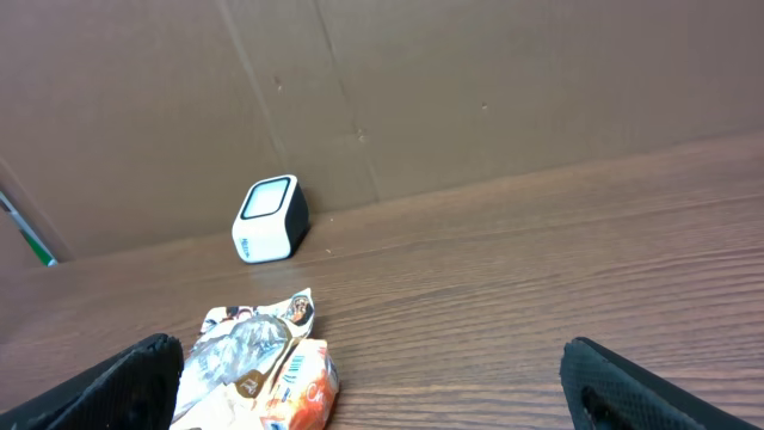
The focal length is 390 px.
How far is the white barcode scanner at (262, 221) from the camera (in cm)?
60.7
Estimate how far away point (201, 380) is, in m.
0.34
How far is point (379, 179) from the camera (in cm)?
65.0
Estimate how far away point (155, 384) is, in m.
0.08
